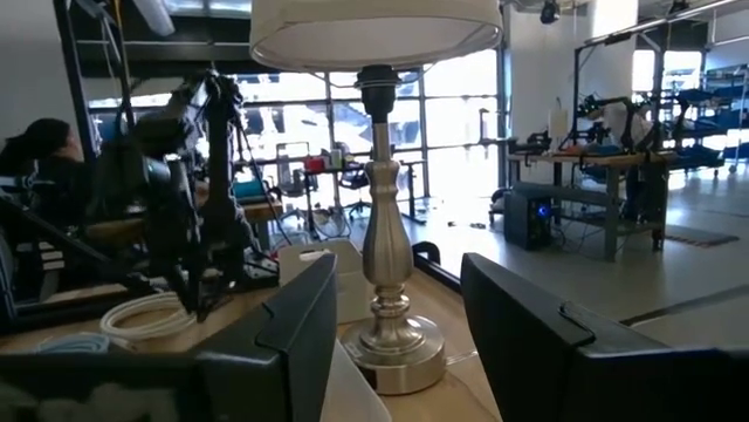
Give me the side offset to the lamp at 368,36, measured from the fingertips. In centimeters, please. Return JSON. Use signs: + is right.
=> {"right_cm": -1.5}
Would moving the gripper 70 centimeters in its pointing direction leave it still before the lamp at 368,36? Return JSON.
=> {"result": false}
